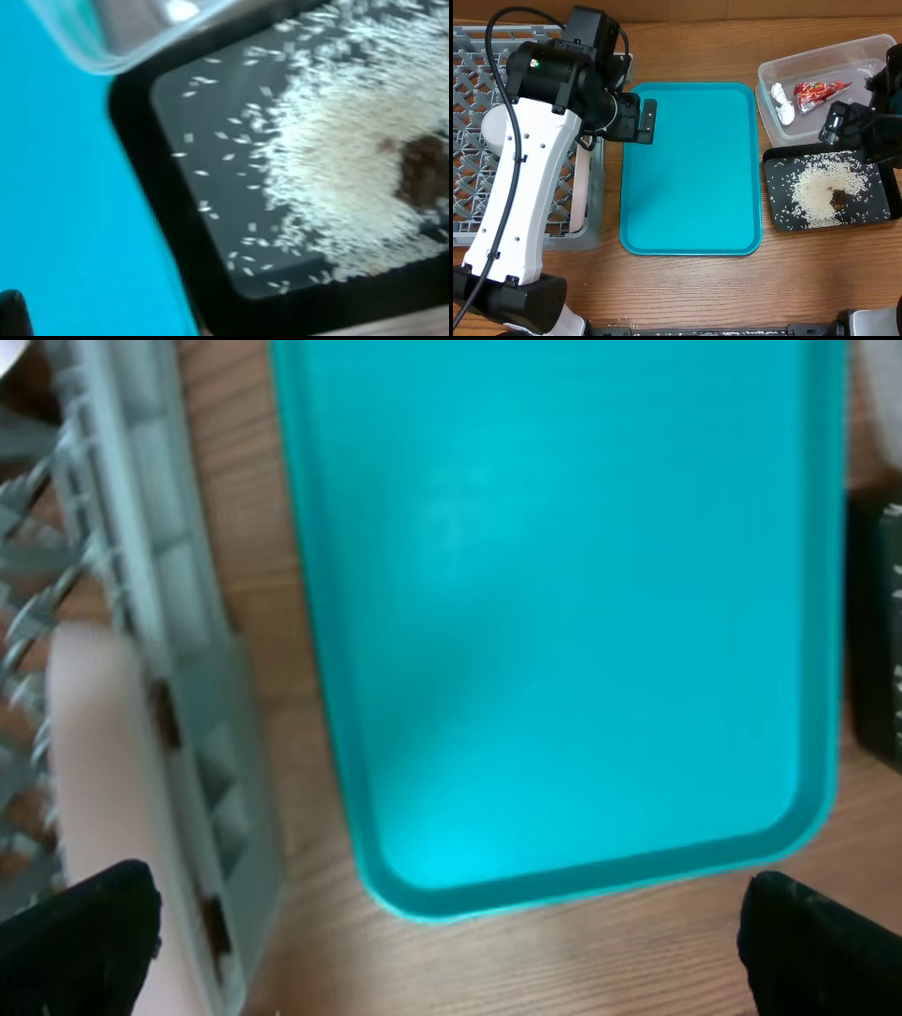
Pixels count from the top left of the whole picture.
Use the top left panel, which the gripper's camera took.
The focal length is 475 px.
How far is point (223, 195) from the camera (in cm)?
31.3
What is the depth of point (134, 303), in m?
0.349
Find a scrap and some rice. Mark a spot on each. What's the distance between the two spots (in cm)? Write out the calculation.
Scrap: at (423, 171), depth ~ 26.0 cm
Rice: at (375, 162), depth ~ 28.2 cm
Difference across the image ~ 2.1 cm
Depth difference = 28.2 - 26.0 = 2.2 cm
Straight-line distance = sqrt(difference across the image**2 + depth difference**2) = sqrt(2.1**2 + 2.2**2) = 3.0 cm
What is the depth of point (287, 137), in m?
0.293
